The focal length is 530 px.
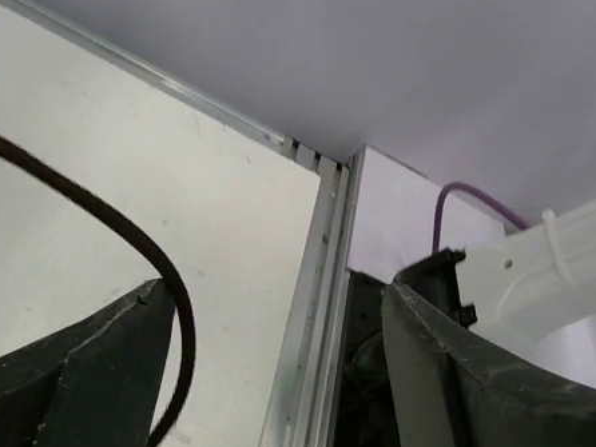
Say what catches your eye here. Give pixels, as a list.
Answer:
- cable [78,198]

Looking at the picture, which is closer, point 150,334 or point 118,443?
point 118,443

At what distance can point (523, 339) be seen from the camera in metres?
0.331

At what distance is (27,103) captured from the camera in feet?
1.460

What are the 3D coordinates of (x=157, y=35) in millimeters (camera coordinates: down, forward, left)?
(-204, 571, 153)

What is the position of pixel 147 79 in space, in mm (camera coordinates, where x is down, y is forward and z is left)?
(-152, 556, 159)

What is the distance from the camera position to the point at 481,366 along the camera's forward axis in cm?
8.6

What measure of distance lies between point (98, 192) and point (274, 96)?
0.829ft

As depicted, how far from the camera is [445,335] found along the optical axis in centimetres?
10.1

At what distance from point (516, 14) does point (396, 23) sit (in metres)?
0.113

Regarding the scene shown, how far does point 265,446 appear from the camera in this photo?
0.382 meters

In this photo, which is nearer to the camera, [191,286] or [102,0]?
[191,286]

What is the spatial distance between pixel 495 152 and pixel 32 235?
1.641ft

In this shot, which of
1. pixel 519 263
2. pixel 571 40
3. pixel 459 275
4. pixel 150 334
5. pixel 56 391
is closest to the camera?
pixel 56 391

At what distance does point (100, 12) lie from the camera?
22.08 inches

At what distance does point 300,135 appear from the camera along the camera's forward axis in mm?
624

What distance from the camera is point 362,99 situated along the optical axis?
0.595 m

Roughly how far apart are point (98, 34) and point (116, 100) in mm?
122
